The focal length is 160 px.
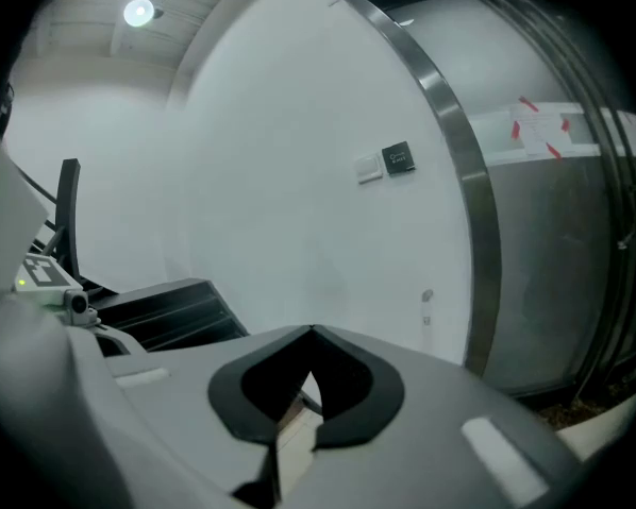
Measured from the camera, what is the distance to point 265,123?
2.322 feet

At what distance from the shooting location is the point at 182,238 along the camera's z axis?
136.1 cm

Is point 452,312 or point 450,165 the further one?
point 452,312

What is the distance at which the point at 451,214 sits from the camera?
376mm

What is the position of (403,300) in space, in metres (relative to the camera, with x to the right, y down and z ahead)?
(0.289, 0.157, 0.499)

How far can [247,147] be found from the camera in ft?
2.68

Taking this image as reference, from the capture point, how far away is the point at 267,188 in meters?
0.77

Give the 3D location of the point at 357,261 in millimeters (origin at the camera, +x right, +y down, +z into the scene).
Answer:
(145, 28, 573)

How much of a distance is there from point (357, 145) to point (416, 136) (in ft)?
0.65

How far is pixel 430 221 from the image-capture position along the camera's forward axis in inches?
16.38

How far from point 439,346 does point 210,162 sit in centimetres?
186.8

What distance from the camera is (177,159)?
1.23 metres

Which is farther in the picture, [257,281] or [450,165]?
[257,281]

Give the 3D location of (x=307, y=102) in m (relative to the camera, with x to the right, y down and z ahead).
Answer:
(-0.044, -0.682, 0.550)

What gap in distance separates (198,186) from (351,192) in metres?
1.53

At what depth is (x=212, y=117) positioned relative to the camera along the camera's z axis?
3.363ft

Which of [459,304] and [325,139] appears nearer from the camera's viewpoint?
[459,304]

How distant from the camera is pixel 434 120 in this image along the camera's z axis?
1.093 ft

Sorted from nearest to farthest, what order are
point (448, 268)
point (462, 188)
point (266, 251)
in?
point (462, 188) → point (448, 268) → point (266, 251)

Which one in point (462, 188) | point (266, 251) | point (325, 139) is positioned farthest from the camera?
point (266, 251)

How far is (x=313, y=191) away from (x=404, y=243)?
40.1cm

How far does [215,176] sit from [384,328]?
1.50 metres

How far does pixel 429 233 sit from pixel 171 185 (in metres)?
2.26
